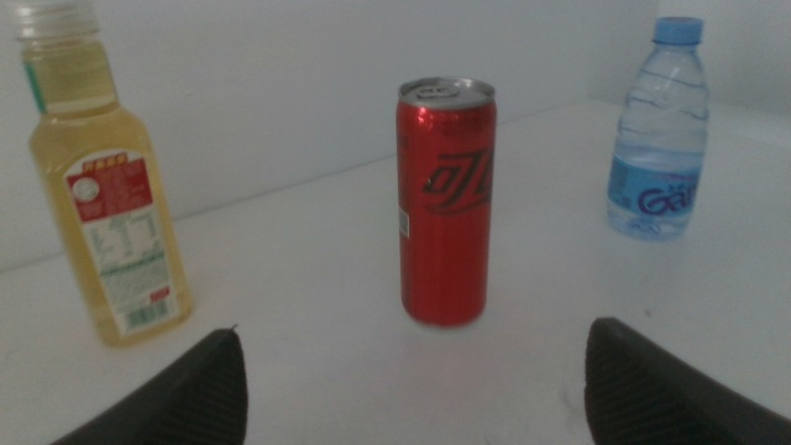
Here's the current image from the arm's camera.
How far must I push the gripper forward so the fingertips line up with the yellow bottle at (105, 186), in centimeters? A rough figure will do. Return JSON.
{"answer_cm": 19}
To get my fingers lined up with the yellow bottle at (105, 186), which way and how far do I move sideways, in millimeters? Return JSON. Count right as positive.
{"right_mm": -159}
